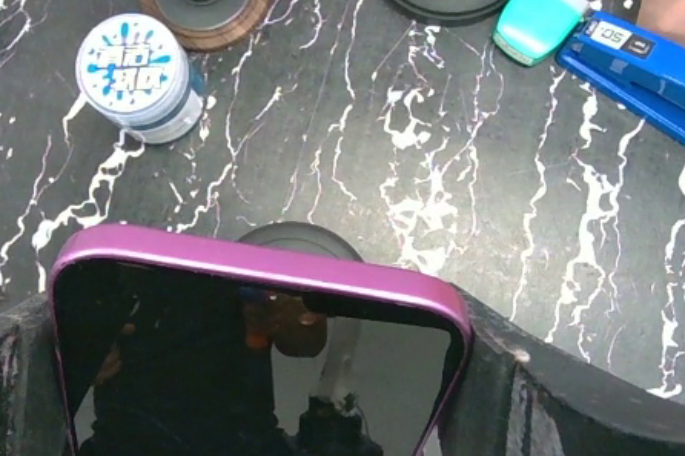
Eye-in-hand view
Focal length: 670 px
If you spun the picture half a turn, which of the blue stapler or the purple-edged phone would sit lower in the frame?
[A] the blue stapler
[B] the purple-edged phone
A
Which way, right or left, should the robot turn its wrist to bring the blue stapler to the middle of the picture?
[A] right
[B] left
A
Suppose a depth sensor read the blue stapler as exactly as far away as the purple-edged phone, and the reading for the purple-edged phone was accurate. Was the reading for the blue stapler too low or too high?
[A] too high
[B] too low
B
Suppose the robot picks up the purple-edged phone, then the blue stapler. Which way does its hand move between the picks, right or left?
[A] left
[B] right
B
